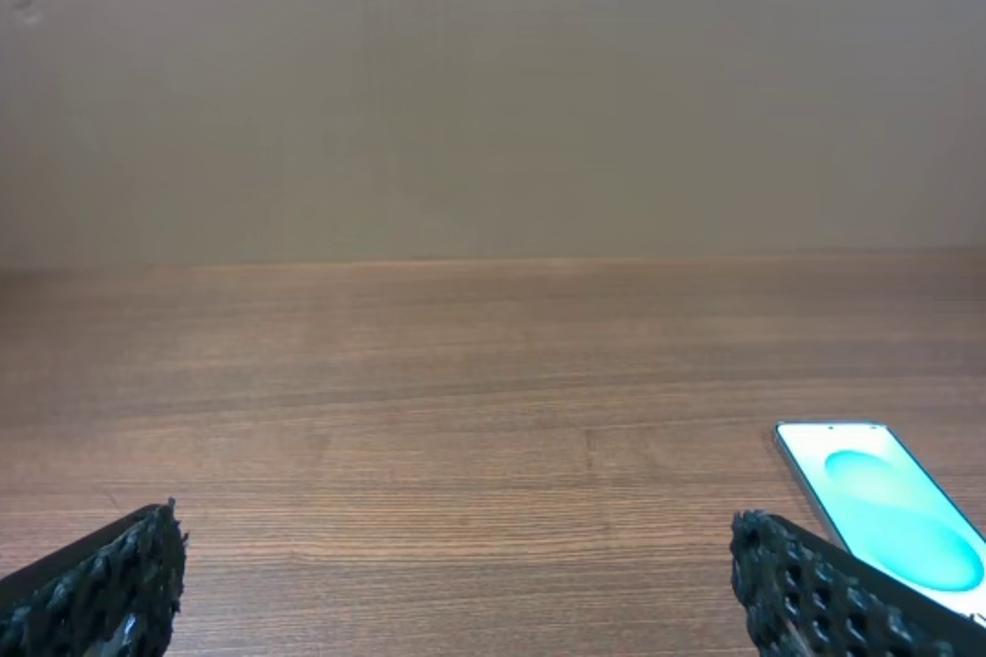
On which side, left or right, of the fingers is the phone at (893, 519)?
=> right
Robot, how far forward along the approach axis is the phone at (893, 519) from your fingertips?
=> roughly 6.3 inches
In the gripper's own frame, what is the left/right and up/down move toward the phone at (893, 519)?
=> right by 8.7 inches, then down by 5.9 inches
